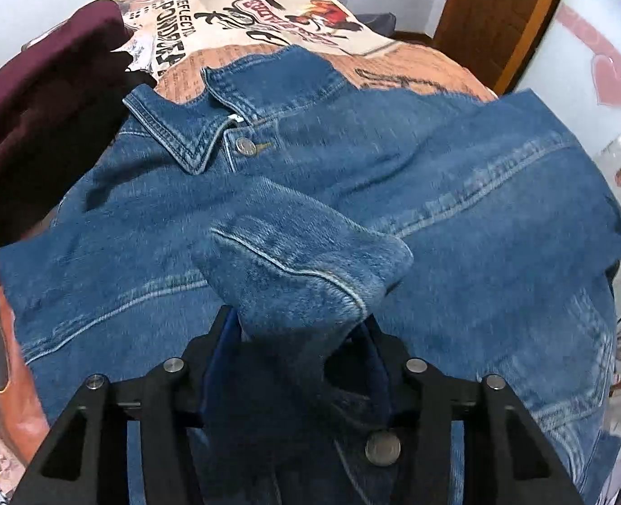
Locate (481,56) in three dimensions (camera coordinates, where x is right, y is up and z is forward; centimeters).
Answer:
(119.3, 130.5, 126.2)

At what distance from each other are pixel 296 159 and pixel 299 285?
111 mm

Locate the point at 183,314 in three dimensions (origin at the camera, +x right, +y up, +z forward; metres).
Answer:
(-0.062, -0.031, 0.124)

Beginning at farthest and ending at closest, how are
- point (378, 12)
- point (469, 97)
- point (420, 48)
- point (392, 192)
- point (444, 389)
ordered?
point (378, 12)
point (420, 48)
point (469, 97)
point (392, 192)
point (444, 389)

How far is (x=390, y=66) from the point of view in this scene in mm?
327

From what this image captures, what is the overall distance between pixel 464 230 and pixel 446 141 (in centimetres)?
7.8

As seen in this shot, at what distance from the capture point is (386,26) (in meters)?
1.140

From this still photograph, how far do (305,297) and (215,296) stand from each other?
5.6 centimetres

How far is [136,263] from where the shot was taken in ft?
0.455

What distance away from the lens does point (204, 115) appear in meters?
0.183

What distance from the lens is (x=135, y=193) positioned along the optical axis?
15.5cm

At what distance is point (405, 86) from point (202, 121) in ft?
0.828

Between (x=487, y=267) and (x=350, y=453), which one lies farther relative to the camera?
(x=487, y=267)

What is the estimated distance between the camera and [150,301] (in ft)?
0.419

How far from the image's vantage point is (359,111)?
0.193m

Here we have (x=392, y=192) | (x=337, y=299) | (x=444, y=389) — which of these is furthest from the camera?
(x=392, y=192)

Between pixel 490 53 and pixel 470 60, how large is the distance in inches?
7.78

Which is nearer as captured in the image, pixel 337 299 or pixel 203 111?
pixel 337 299

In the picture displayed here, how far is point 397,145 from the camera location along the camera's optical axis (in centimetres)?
18.0

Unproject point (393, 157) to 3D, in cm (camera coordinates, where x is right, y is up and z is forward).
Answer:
(5.7, 6.4, 17.6)

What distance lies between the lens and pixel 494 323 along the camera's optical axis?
0.123 metres

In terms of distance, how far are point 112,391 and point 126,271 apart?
9.2 centimetres

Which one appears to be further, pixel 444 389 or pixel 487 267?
pixel 487 267
